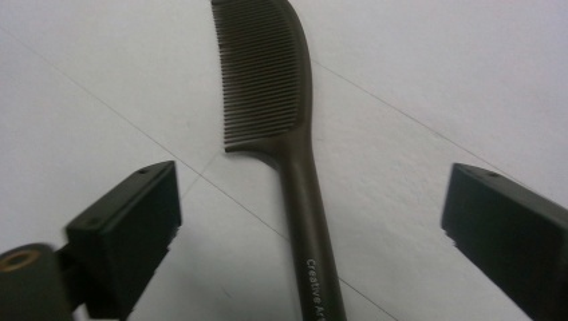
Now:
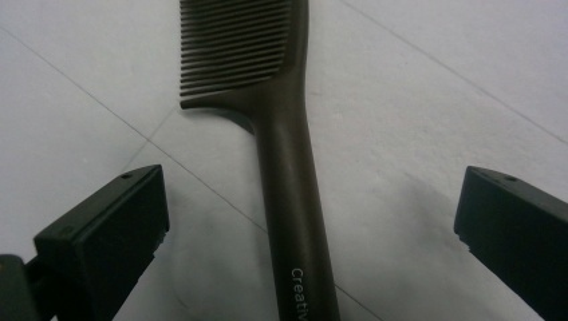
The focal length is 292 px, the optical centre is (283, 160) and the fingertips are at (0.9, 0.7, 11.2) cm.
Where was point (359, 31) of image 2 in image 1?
[348, 94]
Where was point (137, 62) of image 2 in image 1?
[191, 120]
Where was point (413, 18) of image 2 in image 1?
[386, 84]
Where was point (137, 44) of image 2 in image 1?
[191, 107]
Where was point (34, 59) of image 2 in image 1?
[118, 119]
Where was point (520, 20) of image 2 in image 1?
[461, 85]
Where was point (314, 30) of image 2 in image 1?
[316, 94]
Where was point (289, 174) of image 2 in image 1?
[303, 196]
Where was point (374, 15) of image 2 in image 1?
[358, 83]
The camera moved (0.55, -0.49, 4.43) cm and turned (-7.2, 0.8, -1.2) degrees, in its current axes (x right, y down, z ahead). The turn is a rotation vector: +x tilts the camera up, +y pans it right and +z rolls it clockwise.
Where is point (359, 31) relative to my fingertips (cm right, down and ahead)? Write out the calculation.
Same point in image 1: (348, 94)
Lens distortion: small
With the camera's turn undone = (348, 94) rotated by (7.2, -0.8, 1.2) degrees = (348, 56)
Parallax in y = 56 - 31 = 25 px
Pixels from centre = 56 - 160 = -104 px
Depth = (focal length * move down - pixels from centre * move ahead) / parallax = (292 * (-0.49) - (-104) * 4.43) / 25 = (-143.08 - (-460.72)) / 25 = 317.64 / 25 = 12.7 cm
Right of the camera = (x - centre x) * depth / focal length = (359 - 283) * 12.7 / 292 = 3.3 cm
Down from the camera = (y - centre y) * depth / focal length = (31 - 160) * 12.7 / 292 = -5.6 cm
From the fingertips = (right, down, depth) - fingertips = (3.3, -5.6, 12.7) - (0.9, 0.7, 11.2) = (2.4, -6.3, 1.5) cm
Is that point where the fingertips would close? no
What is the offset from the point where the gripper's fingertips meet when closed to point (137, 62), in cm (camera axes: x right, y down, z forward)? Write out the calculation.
Same point in image 1: (191, 120)
Lens distortion: small
With the camera's turn undone = (191, 120) rotated by (7.2, -0.8, 1.2) degrees = (185, 79)
Parallax in x = 185 - 137 = 48 px
Pixels from centre = 185 - 283 = -98 px
Depth = (focal length * move right - pixels from centre * move ahead) / parallax = (292 * 0.55 - (-98) * 4.43) / 48 = (160.6 - (-434.14)) / 48 = 594.74 / 48 = 12.4 cm
Right of the camera = (x - centre x) * depth / focal length = (137 - 283) * 12.4 / 292 = -6.2 cm
Down from the camera = (y - centre y) * depth / focal length = (62 - 160) * 12.4 / 292 = -4.2 cm
From the fingertips = (right, down, depth) - fingertips = (-6.2, -4.2, 12.4) - (0.9, 0.7, 11.2) = (-7.1, -4.9, 1.2) cm
Is that point where the fingertips would close? no
